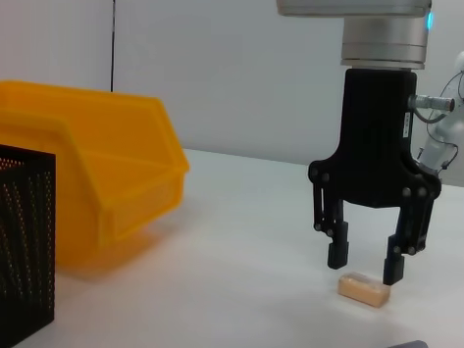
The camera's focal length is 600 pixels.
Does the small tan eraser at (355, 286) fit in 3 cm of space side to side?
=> Yep
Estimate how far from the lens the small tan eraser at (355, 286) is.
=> 0.433 m
